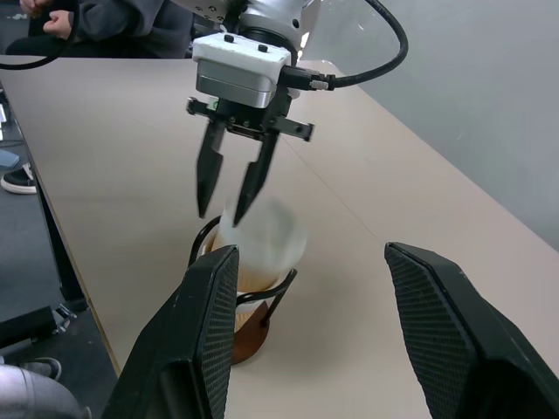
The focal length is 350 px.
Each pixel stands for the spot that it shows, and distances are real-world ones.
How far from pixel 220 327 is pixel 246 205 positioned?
0.651 feet

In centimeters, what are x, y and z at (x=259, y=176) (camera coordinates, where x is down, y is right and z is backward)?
(-2.4, -1.2, -26.8)

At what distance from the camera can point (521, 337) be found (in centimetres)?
6.3

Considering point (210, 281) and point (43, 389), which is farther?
point (43, 389)

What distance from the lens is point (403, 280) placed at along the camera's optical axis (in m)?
0.09

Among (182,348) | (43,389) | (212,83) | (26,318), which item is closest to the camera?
(182,348)

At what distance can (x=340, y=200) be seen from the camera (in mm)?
593

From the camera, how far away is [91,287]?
354 millimetres

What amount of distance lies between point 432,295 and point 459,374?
1.6 cm

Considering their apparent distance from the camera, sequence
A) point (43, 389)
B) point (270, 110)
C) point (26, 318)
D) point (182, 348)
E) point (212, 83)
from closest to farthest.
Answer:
1. point (182, 348)
2. point (212, 83)
3. point (270, 110)
4. point (43, 389)
5. point (26, 318)

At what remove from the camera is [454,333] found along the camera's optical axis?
0.07m

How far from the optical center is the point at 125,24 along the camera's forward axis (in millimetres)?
904

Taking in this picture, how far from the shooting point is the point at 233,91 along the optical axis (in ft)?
0.63

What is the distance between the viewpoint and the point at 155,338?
63mm

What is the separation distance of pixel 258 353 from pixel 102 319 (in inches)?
6.31

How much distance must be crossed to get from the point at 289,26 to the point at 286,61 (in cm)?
5.1

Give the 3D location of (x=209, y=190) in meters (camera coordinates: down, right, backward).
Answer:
(-0.013, -0.051, -0.267)

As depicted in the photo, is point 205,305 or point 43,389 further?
point 43,389

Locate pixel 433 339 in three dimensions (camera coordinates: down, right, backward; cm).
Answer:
(2.8, 3.4, -7.3)

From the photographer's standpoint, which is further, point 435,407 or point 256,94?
point 256,94

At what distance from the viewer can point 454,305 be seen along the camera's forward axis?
0.07 m

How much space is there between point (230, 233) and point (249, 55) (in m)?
0.14

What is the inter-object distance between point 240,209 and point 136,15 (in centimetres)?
88.2
